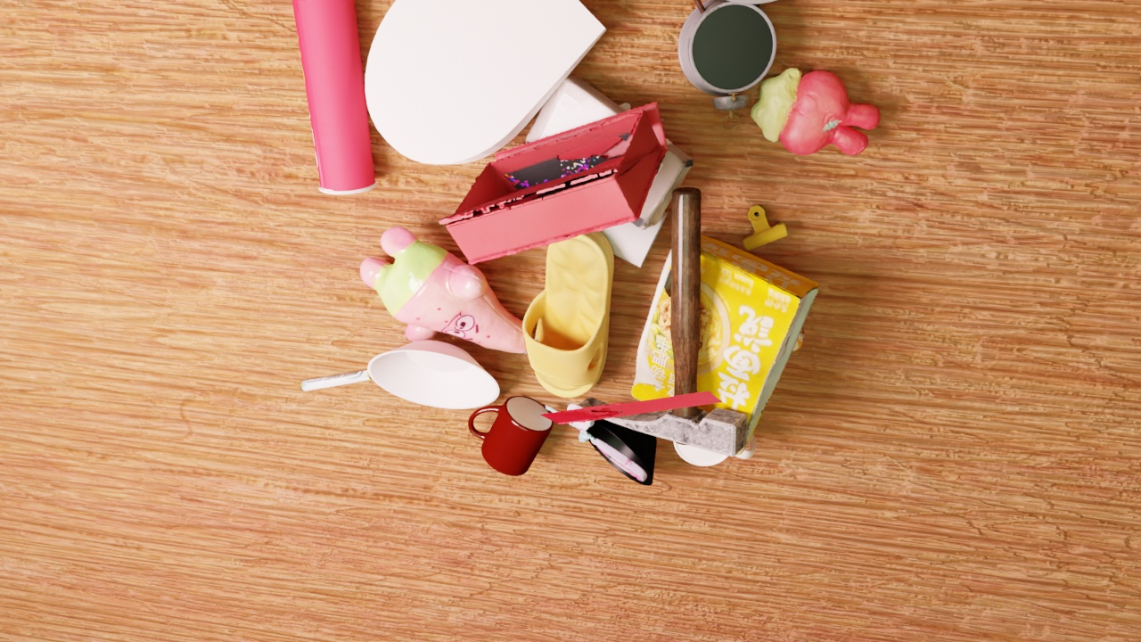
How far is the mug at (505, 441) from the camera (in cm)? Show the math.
Opposite edges: (468, 425), (553, 425)
Actual size ≈ 11.7 cm
Size in pixels = 553 - 468 = 85 px
Focal length ≈ 820 px
Depth = focal length · actual size / size in pixels = 820 · 11.7 / 85 = 112.9 cm
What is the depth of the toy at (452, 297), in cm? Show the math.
Opposite edges: (363, 260), (525, 352)
Actual size ≈ 23.6 cm
Size in pixels = √((525 - 363)² + (352 - 260)²) = 186 px
Depth = focal length · actual size / size in pixels = 820 · 23.6 / 186 = 104.0 cm
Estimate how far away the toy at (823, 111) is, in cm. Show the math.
Opposite edges: (751, 113), (880, 114)
Actual size ≈ 14.1 cm
Size in pixels = √((880 - 751)² + (114 - 113)²) = 129 px
Depth = focal length · actual size / size in pixels = 820 · 14.1 / 129 = 89.6 cm
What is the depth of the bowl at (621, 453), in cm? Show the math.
Opposite edges: (588, 439), (655, 462)
Actual size ≈ 9.4 cm
Size in pixels = √((655 - 588)² + (462 - 439)²) = 71 px
Depth = focal length · actual size / size in pixels = 820 · 9.4 / 71 = 108.6 cm
